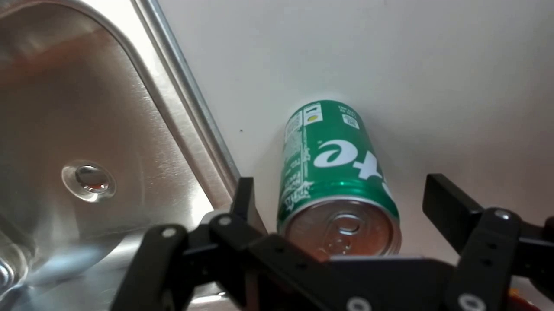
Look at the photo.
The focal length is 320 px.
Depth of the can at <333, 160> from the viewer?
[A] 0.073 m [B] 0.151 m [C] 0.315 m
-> B
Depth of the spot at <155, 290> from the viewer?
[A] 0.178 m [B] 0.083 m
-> B
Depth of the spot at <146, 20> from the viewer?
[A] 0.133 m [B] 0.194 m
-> B
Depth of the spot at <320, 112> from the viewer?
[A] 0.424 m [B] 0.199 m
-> B
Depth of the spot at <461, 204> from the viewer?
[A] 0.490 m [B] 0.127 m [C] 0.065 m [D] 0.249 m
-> B
